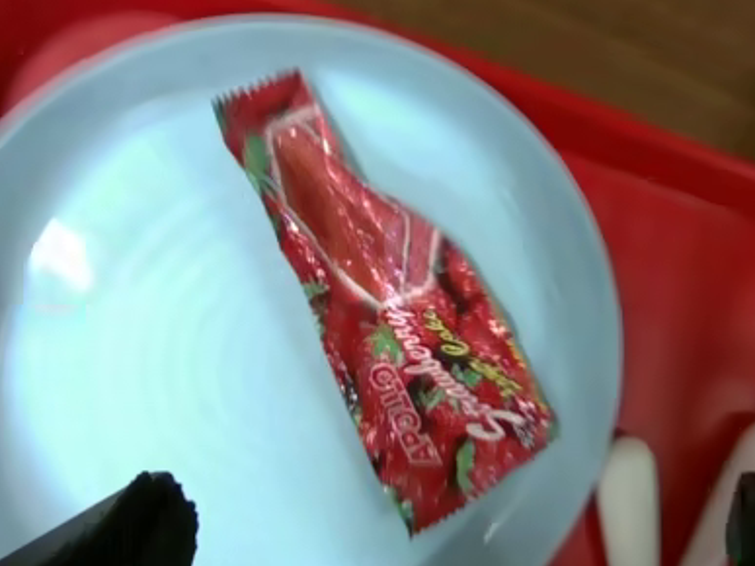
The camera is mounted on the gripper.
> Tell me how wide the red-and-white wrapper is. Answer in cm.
Roughly 4.6 cm
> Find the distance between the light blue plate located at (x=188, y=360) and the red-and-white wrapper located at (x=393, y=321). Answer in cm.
Roughly 6.1 cm
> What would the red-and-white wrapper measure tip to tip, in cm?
Roughly 13.4 cm
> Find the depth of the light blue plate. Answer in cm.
Roughly 18.4 cm
